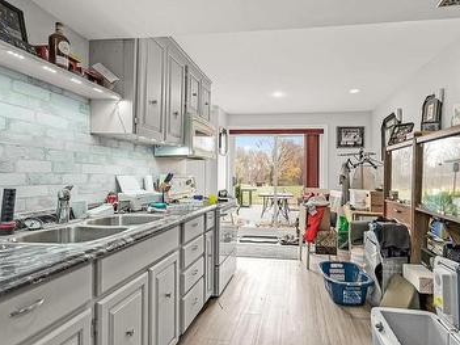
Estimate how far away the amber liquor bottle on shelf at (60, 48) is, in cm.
170.1
